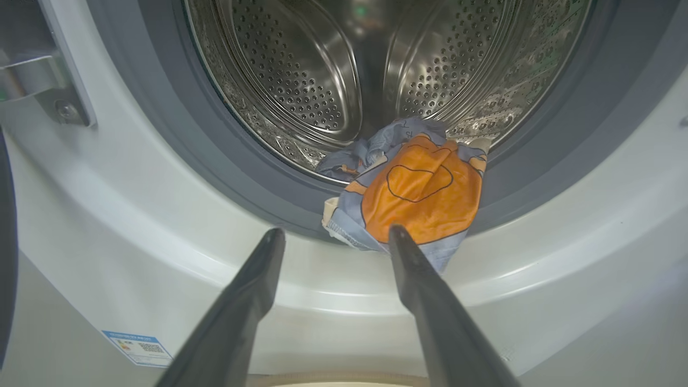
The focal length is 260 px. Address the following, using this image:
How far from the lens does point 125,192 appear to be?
7.11 inches

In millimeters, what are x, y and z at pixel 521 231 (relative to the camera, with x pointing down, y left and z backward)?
(38, -147, -215)

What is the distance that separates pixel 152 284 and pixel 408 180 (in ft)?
0.765

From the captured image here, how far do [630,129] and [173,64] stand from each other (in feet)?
0.924

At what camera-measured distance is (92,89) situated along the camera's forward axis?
140mm

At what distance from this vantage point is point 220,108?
0.207m

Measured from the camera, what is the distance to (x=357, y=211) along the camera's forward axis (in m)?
0.192

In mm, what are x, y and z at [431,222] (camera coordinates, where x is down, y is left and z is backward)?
(29, -67, -201)

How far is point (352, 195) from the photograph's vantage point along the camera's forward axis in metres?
0.207

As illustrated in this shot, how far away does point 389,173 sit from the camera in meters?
0.217

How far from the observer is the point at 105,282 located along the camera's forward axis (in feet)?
0.716

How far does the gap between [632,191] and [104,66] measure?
0.354 meters

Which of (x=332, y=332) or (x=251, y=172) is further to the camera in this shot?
(x=332, y=332)

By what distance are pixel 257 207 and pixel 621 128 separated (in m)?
0.246

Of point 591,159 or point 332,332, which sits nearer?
point 591,159

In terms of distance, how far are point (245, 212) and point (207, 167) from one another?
0.044m

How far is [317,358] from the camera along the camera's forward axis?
319 millimetres

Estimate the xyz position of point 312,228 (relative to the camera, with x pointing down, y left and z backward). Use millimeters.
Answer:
(34, 25, -210)

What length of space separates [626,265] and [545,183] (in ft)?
0.418

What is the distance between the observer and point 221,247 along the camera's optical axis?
0.217 metres
